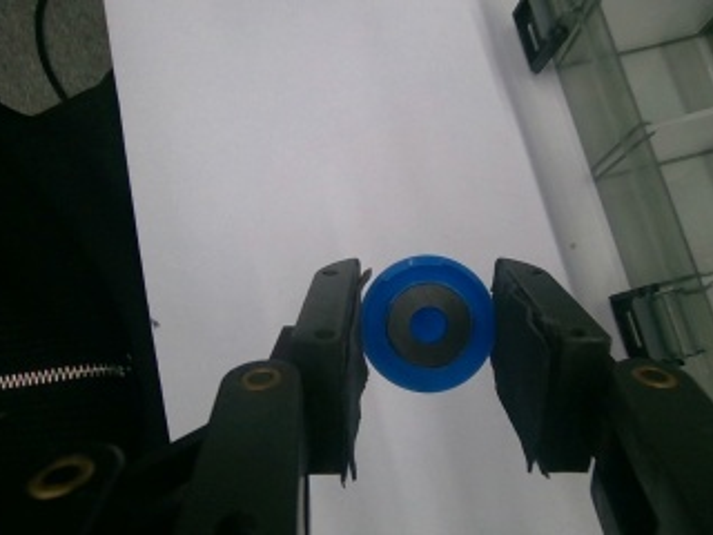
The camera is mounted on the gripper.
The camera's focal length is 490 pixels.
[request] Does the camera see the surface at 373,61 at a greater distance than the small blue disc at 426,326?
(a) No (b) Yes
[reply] b
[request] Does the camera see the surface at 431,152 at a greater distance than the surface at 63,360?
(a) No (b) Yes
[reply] a
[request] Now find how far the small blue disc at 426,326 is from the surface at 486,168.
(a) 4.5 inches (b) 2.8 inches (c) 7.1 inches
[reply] a
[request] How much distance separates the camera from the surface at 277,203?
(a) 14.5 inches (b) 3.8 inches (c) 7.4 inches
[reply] c
